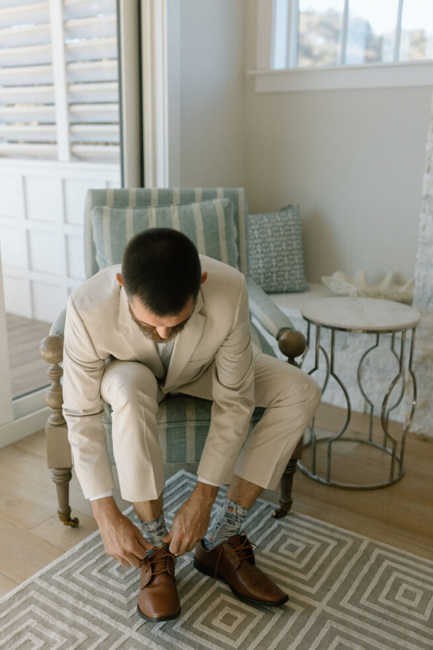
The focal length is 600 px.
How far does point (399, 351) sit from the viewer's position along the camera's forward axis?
2.39 metres

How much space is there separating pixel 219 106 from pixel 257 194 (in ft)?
1.51

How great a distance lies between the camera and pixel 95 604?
4.76 ft

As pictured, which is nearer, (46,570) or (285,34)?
(46,570)

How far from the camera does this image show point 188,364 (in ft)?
4.88

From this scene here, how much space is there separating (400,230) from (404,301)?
36 cm

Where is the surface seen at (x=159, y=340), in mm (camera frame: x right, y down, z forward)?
(-121, 33, 1269)

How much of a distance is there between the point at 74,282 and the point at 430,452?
154cm

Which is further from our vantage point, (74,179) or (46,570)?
(74,179)

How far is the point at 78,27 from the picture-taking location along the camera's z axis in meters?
2.24

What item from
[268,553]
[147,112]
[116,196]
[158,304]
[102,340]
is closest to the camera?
[158,304]

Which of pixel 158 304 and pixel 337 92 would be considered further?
pixel 337 92

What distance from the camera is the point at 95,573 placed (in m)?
1.56

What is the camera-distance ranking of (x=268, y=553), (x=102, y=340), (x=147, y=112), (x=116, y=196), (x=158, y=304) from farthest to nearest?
(x=147, y=112)
(x=116, y=196)
(x=268, y=553)
(x=102, y=340)
(x=158, y=304)

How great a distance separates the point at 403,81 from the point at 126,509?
195 centimetres

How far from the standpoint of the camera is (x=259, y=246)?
8.49 feet

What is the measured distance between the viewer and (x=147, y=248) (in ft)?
3.75

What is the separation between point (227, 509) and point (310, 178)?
5.68 ft

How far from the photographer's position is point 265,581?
1.47 metres

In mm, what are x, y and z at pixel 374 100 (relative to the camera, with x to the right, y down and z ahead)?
(663, -944, 2530)

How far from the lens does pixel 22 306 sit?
2301 mm

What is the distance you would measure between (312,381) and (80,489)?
0.89m

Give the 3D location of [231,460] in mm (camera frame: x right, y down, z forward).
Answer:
(37, 323, 1437)
